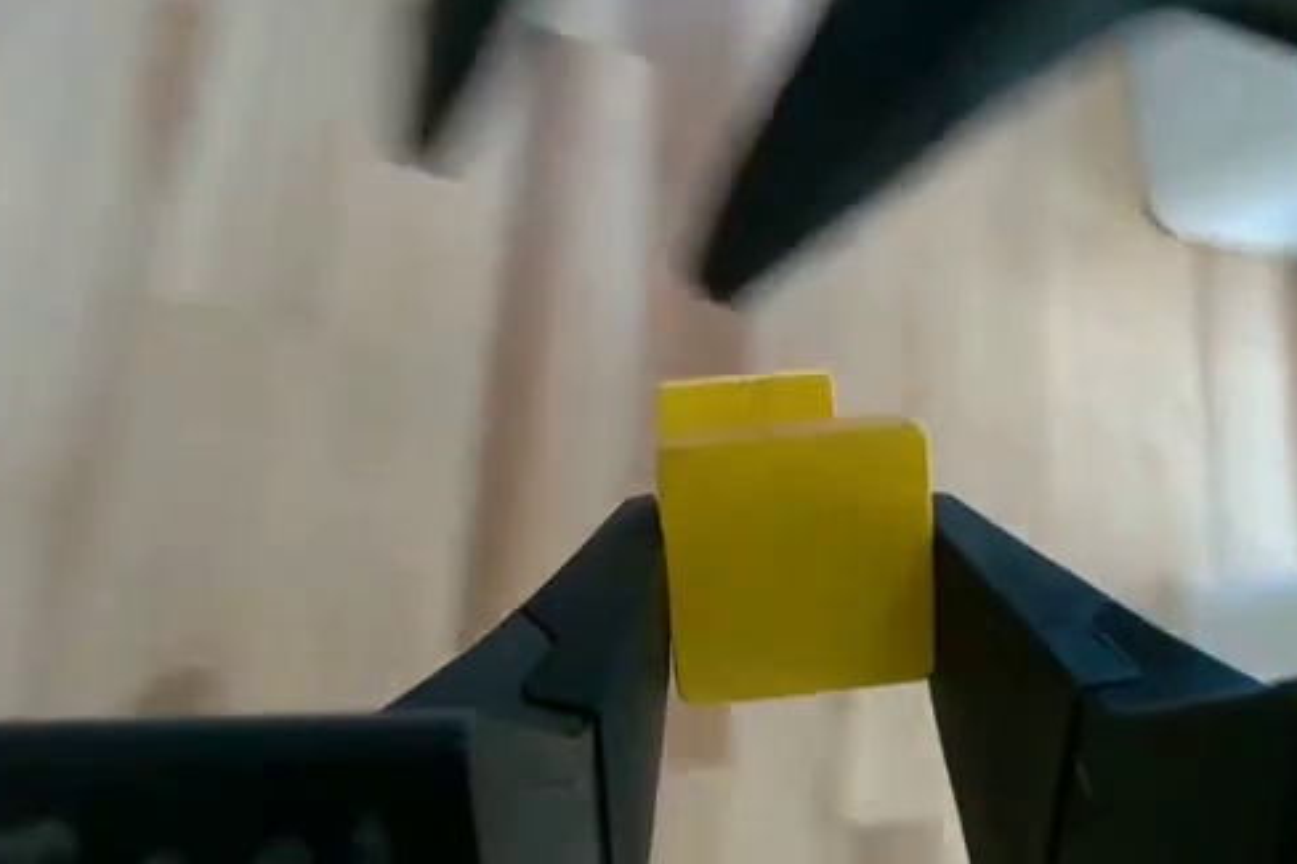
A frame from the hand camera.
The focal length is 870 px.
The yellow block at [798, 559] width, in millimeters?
around 28 millimeters
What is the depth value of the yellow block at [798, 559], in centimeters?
around 9.2 centimeters
